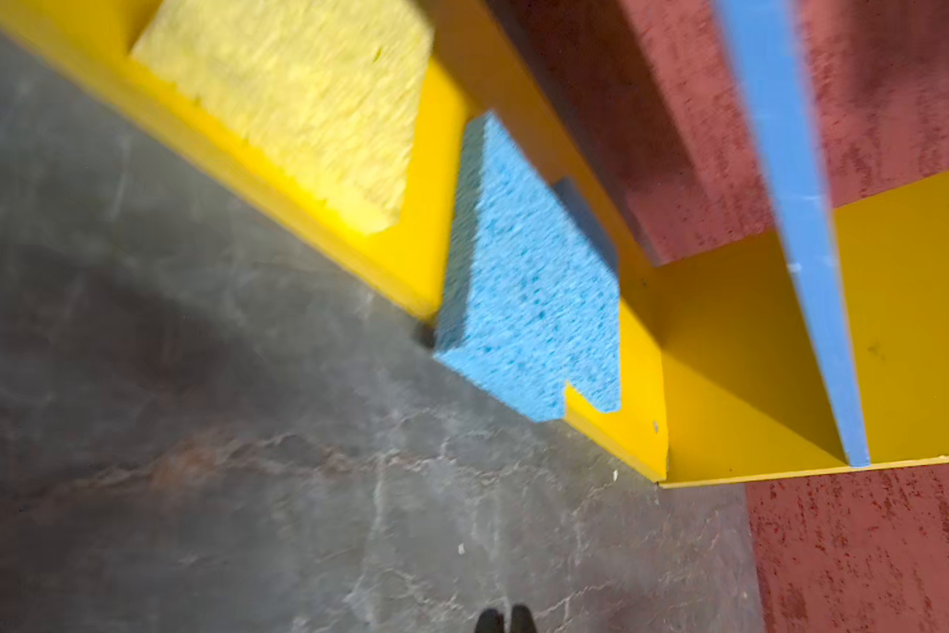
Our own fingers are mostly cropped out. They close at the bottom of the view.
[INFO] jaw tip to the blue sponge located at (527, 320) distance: 14.6 centimetres
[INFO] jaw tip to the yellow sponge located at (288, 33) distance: 15.7 centimetres
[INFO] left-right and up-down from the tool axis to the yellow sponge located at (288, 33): left 6.3 centimetres, up 10.0 centimetres
